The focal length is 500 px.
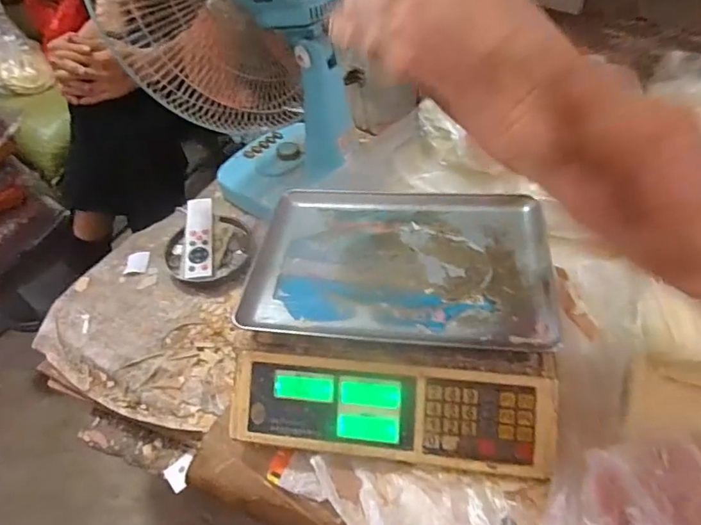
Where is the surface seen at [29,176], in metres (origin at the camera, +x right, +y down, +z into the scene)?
(-0.873, -0.235, 1.354)

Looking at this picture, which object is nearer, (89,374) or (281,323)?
(281,323)

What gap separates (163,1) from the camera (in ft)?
2.10

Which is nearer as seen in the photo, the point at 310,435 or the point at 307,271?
the point at 310,435

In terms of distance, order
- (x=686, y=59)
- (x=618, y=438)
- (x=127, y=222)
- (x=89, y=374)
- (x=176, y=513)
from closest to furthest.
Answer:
(x=618, y=438)
(x=89, y=374)
(x=686, y=59)
(x=176, y=513)
(x=127, y=222)

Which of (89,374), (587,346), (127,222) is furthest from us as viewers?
(127,222)

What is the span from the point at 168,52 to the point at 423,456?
607mm

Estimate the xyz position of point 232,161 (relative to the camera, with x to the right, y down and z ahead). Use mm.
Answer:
(-208, -179, 881)

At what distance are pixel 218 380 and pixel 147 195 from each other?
25.48 inches

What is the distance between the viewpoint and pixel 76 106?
0.97 meters

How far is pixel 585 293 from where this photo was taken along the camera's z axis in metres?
0.63

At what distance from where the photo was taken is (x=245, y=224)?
0.81 m

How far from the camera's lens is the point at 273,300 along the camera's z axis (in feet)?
1.83

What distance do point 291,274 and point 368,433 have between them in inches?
7.80

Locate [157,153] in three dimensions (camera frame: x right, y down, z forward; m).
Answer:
(-0.427, -0.240, 1.098)

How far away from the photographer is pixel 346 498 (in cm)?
51.0

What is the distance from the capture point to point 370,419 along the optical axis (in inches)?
20.19

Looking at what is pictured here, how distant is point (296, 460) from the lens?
0.54 m

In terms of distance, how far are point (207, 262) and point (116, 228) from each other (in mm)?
505

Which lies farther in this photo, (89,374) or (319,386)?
(89,374)

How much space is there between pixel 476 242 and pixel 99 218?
0.87 meters

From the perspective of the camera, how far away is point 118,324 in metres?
0.70

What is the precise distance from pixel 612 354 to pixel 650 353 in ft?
0.12
